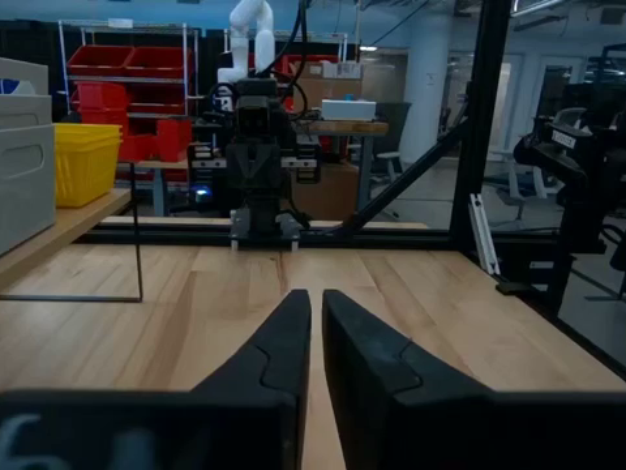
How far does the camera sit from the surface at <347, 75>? 267.7cm.
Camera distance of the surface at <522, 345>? Approximately 47.9cm.
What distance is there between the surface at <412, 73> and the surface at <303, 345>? About 527.6cm apart.
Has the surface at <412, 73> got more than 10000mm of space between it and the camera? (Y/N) N
